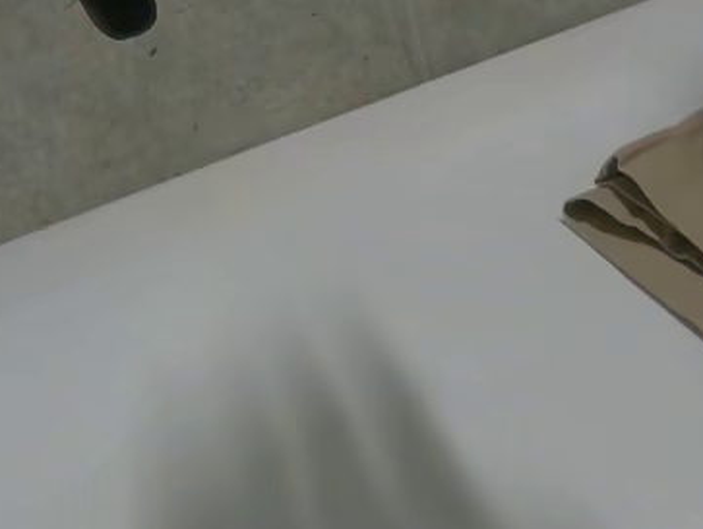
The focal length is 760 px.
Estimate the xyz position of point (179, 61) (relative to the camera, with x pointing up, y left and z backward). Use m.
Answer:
(0.162, 0.136, -0.606)

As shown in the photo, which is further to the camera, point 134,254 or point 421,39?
point 421,39

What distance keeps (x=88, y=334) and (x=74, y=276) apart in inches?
3.71

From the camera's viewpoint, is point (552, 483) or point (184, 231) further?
point (184, 231)

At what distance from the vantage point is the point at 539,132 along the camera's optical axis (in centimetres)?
48.8

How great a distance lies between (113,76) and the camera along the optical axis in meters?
0.597

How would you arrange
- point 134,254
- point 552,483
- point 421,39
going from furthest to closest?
point 421,39 > point 134,254 > point 552,483

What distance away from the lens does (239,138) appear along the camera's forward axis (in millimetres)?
639

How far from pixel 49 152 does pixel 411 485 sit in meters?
0.451

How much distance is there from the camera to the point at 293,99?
2.101 ft

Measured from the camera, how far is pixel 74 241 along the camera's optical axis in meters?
0.567

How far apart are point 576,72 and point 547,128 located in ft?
0.355

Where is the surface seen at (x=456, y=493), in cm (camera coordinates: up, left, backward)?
(-7.7, -3.6, -26.2)

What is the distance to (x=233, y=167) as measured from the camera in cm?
61.6

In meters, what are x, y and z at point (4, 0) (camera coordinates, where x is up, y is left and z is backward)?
(0.191, 0.250, -0.559)

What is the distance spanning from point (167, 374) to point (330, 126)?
325mm

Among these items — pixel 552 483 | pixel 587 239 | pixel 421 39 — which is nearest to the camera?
pixel 552 483

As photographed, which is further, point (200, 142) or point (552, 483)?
point (200, 142)

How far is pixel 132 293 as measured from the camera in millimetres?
453

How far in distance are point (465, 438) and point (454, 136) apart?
294mm

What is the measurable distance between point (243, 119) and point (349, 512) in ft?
1.410

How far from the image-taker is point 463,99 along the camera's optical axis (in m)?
0.597

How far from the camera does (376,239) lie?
429mm
